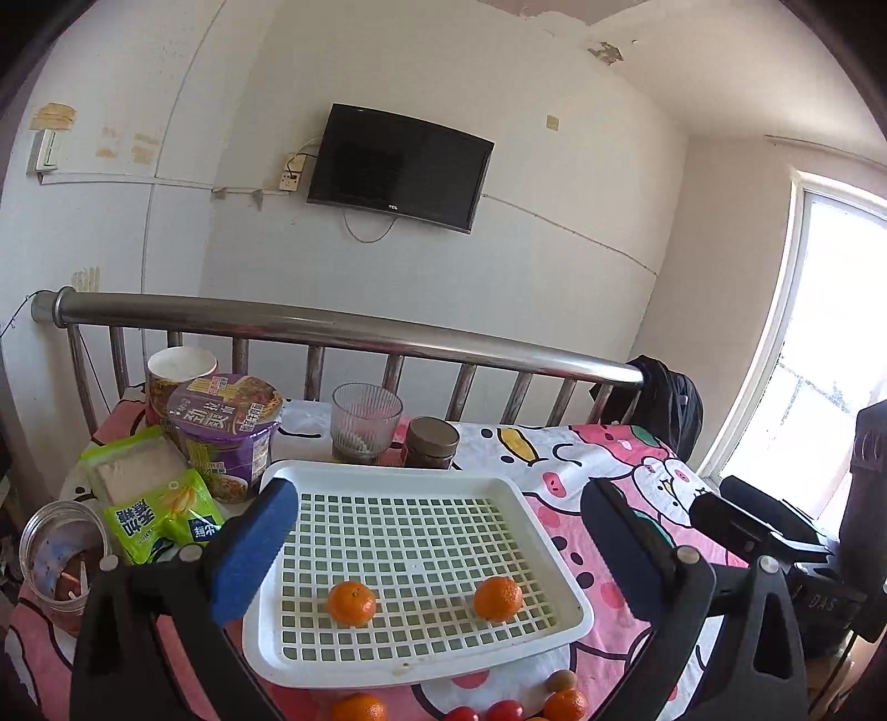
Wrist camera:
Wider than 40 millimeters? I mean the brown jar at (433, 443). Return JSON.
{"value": true}
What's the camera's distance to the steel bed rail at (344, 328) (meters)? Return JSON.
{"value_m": 0.539}
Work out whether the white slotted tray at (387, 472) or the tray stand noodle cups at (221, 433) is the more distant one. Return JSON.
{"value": "white slotted tray"}
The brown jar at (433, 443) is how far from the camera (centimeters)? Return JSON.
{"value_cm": 42.3}
